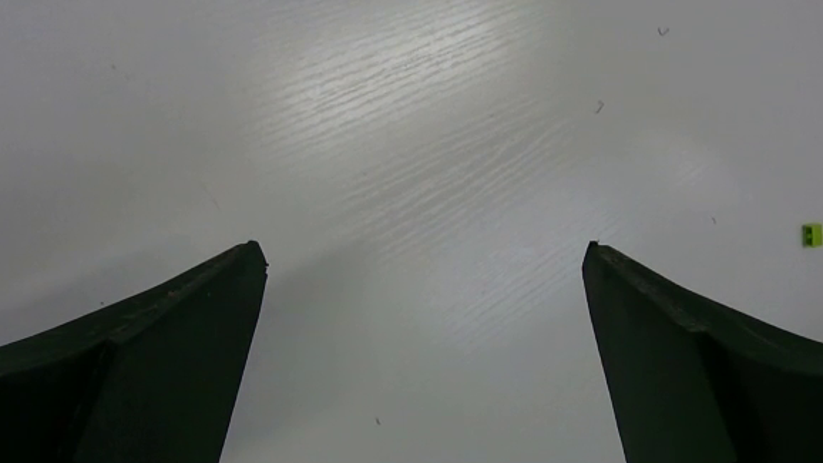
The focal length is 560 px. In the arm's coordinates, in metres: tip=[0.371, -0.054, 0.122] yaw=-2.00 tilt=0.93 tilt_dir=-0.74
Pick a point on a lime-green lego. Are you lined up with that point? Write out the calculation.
Lime-green lego: at (813, 231)
Where the gripper would land if lowered straight down: (337, 229)
Offset right in the picture ≈ 0.337 m
Offset up in the picture ≈ -0.014 m
Picture right, in the arm's axes = (cos(yaw), sin(yaw)) = (cos(-2.00), sin(-2.00)) = (-0.416, -0.909)
Picture up, in the arm's axes = (-sin(yaw), cos(yaw)) = (0.909, -0.416)
Move = offset right × picture right + offset up × picture up = 0.337 × (-0.416, -0.909) + (-0.014) × (0.909, -0.416) = (-0.153, -0.301) m
Target = tip + move = (0.371, -0.054) + (-0.153, -0.301) = (0.218, -0.355) m
Length of the move = √((-0.153)² + (-0.301)²) = 0.338 m
Lined up (within 0.02 m)? 0.338 ≥ 0.02, so no
